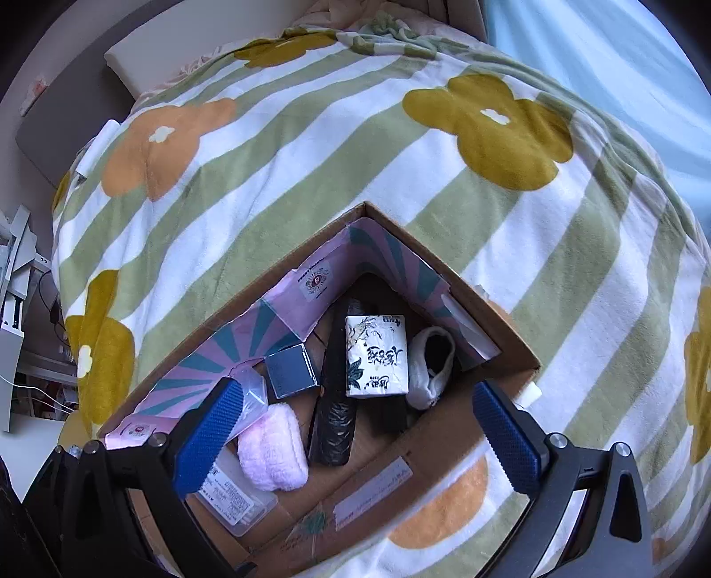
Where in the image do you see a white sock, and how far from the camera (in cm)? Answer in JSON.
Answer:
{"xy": [431, 365], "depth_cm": 20.5}

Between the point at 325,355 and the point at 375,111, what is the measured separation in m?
0.317

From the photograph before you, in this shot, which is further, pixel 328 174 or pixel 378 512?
pixel 328 174

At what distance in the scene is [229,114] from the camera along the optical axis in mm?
346

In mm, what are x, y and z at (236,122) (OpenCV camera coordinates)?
(-195, -297, 340)

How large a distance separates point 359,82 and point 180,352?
473mm

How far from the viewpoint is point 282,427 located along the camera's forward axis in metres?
0.205

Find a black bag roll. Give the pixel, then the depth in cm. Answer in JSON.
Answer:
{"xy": [335, 400], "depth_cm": 21.4}

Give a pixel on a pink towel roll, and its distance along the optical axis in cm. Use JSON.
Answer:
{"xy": [273, 449], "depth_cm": 19.1}

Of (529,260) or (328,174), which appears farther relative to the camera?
(328,174)

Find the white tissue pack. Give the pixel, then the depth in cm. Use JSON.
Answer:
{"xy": [377, 356], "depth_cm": 20.1}

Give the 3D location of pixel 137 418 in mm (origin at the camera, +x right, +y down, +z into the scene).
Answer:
(-185, 98, 159)

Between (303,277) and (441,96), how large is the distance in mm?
358

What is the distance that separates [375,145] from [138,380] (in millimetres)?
403

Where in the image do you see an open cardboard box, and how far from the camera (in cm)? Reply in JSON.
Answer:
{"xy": [489, 320], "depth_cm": 15.8}

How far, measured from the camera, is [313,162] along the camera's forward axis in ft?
0.997

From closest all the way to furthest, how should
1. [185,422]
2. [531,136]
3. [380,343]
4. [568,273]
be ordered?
[185,422]
[380,343]
[568,273]
[531,136]

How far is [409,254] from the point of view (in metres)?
0.181

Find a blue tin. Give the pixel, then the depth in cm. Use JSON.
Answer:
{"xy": [291, 365], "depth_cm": 21.7}

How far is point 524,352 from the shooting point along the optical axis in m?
0.146

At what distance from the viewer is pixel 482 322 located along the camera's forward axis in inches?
6.36

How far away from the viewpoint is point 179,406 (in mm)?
194

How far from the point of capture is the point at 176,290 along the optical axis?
0.277m
